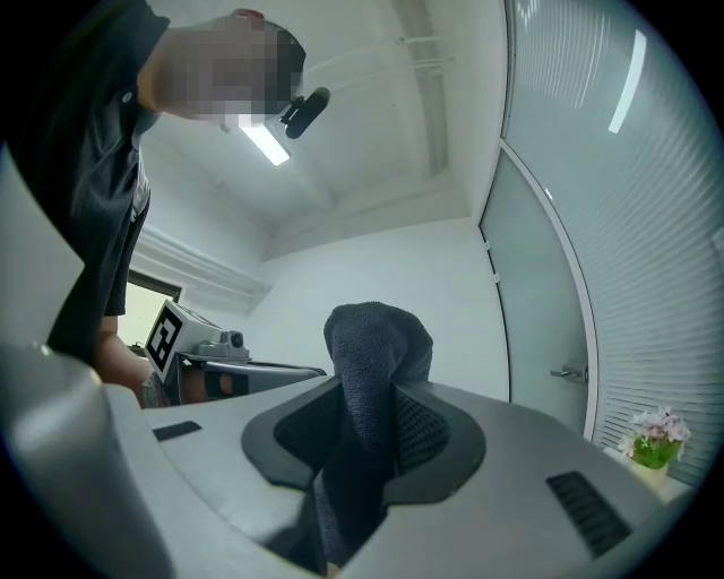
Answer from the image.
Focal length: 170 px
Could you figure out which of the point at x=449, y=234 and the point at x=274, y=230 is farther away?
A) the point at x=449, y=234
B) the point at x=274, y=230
B
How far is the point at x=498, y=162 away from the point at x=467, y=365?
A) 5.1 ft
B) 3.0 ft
A
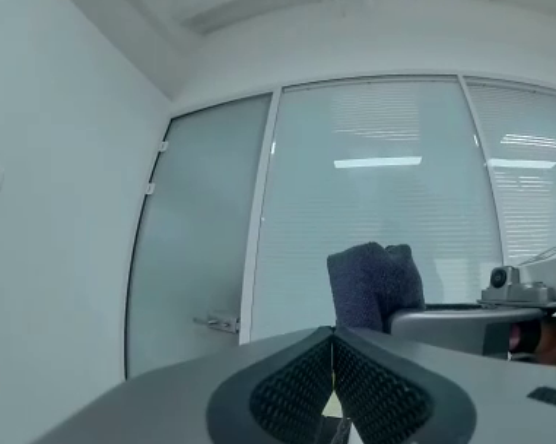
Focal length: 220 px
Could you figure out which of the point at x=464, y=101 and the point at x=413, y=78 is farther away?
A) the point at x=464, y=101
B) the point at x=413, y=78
B
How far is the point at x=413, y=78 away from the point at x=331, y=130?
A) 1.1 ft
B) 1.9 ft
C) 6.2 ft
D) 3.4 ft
B
